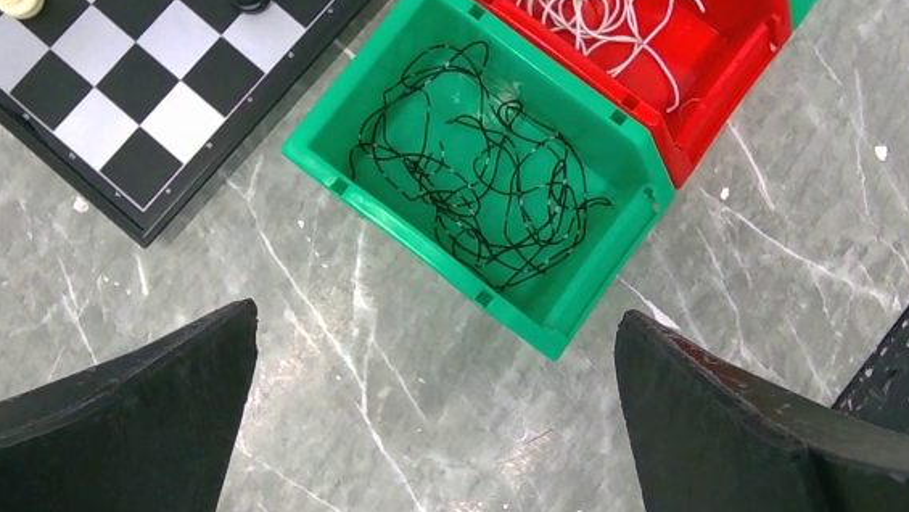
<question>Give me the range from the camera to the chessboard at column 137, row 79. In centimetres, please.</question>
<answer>36.6</answer>
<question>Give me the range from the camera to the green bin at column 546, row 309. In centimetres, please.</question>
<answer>34.6</answer>
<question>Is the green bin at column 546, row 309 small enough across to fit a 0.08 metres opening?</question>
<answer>nope</answer>
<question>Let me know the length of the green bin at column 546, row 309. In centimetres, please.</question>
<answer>18.1</answer>
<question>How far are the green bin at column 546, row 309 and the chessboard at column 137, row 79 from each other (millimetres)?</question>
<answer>271</answer>
